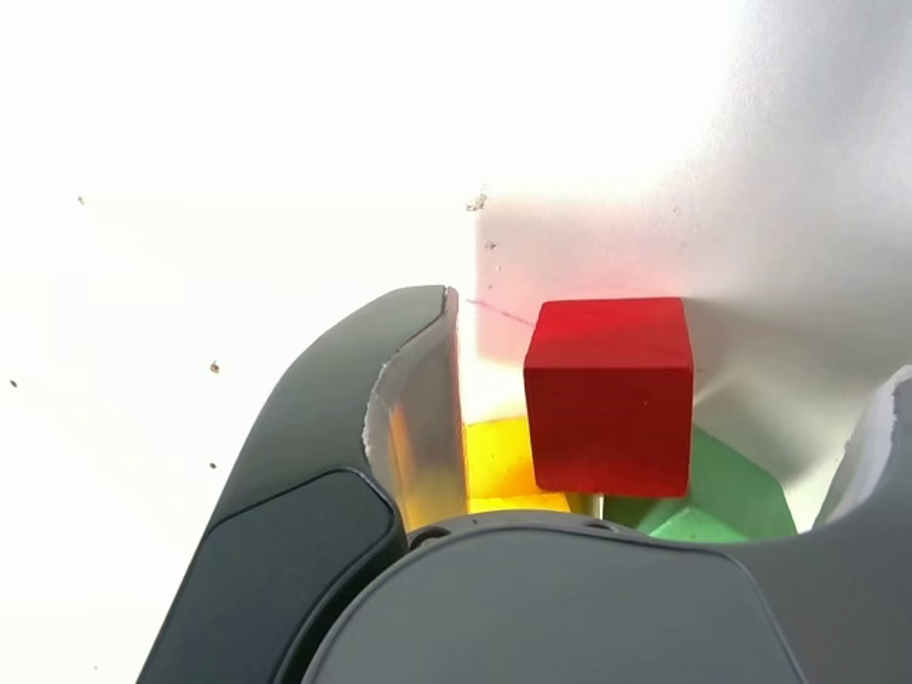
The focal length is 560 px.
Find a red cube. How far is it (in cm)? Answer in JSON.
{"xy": [609, 394], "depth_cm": 13.4}
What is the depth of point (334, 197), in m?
0.174
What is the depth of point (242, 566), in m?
0.064
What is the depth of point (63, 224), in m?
0.209
